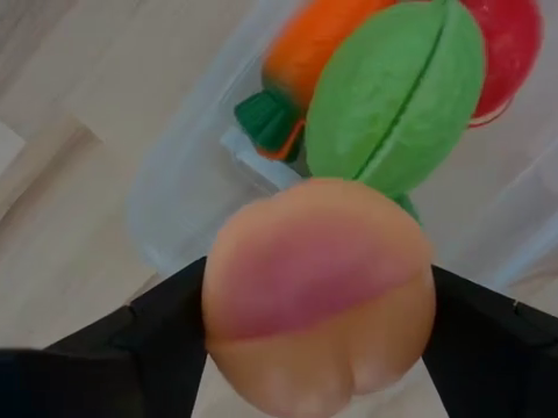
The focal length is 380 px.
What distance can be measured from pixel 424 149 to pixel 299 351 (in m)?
0.08

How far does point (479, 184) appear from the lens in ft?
0.70

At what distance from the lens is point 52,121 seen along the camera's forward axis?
182 mm

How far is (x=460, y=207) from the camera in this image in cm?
21.9

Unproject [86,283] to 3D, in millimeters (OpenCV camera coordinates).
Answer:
(-112, 44, 217)

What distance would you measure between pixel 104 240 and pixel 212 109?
9.5 centimetres

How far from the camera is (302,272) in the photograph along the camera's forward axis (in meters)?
0.07

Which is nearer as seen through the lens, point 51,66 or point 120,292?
point 51,66

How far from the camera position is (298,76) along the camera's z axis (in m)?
0.15

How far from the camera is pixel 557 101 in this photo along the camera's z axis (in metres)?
0.20

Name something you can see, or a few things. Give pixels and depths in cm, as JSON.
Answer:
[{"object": "tupperware", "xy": [180, 199], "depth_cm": 20.3}, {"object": "orange carrot", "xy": [320, 34], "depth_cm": 14.0}, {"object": "peach ball", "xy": [320, 303], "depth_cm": 7.4}]

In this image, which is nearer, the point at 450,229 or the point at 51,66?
the point at 51,66

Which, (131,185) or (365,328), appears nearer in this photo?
(365,328)

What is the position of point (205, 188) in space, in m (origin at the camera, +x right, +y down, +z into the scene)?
(-0.040, -0.011, 0.202)

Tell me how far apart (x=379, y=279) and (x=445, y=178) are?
0.16 metres

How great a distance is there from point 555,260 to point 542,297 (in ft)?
0.09

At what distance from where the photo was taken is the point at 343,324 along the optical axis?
0.244 ft

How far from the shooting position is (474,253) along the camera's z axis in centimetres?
23.2
